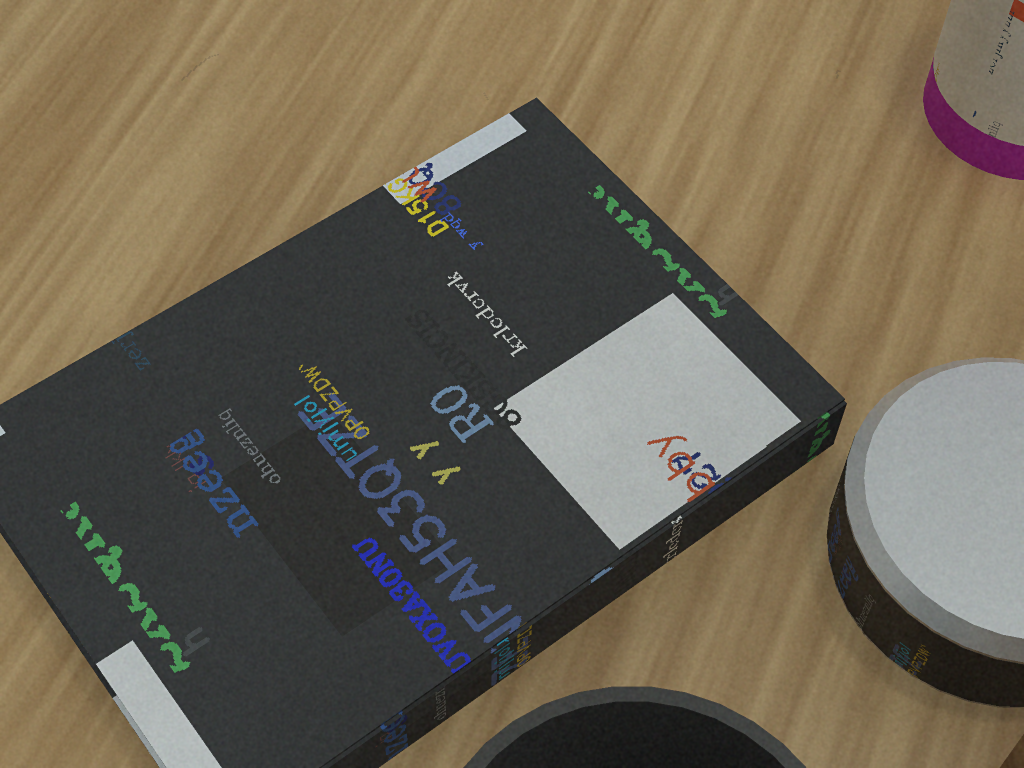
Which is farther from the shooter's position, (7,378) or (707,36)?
(707,36)

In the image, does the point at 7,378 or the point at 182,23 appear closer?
the point at 7,378

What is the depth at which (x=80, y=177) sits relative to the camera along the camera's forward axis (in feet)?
1.665

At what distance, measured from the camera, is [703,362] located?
1.468 feet

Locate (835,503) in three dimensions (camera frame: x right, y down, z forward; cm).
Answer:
(8.2, 3.0, 43.1)

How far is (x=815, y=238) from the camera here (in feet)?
1.633

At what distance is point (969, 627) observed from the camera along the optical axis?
39.4 centimetres

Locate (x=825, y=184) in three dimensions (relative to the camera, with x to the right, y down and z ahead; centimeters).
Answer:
(9.4, -6.0, 50.9)

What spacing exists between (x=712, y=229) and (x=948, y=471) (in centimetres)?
11.7

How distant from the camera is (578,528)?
42.1 cm

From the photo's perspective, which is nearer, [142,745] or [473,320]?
[142,745]

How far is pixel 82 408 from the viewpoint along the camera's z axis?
1.437 feet

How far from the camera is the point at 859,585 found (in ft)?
1.362

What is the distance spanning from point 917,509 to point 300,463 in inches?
6.01

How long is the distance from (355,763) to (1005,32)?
26.4 cm

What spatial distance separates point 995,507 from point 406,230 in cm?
17.3

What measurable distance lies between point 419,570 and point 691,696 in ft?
0.385

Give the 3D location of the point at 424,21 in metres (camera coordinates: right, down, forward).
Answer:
(-0.028, -0.116, 0.543)

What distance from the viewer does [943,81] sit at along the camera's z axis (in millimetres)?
505

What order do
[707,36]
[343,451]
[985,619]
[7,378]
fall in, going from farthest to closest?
[707,36]
[7,378]
[343,451]
[985,619]

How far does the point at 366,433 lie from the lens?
1.427 ft

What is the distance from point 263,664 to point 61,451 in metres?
0.080

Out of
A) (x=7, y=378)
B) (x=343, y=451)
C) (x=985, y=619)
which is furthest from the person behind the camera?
(x=7, y=378)
